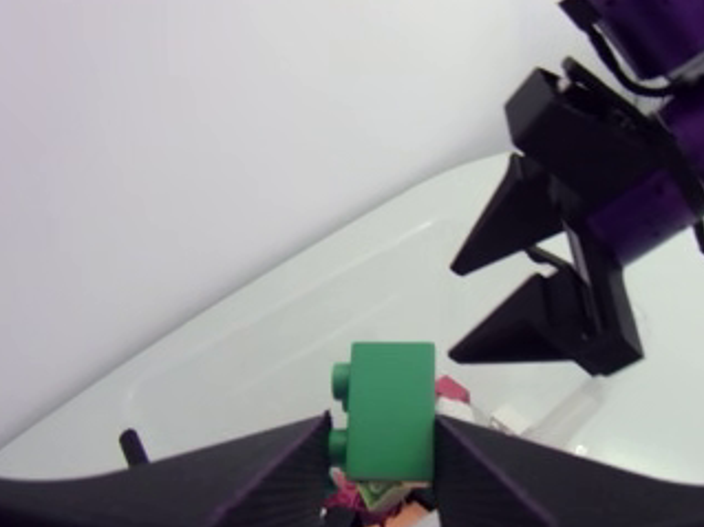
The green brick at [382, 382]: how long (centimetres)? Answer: 2.9
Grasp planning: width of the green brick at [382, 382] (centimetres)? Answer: 1.8
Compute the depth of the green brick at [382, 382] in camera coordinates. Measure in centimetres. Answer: 10.2
